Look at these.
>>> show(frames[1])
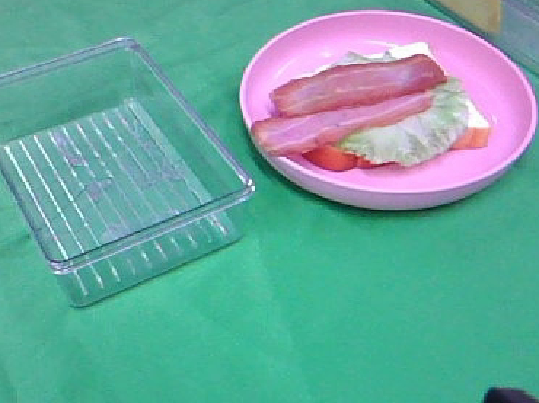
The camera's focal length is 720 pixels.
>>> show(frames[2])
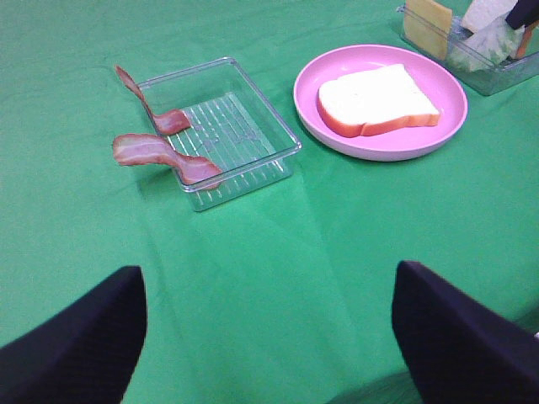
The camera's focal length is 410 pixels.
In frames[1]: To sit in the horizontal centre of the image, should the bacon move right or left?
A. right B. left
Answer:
B.
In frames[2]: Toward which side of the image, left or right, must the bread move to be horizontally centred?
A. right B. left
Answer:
B.
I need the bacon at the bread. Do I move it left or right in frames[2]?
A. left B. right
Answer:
B.
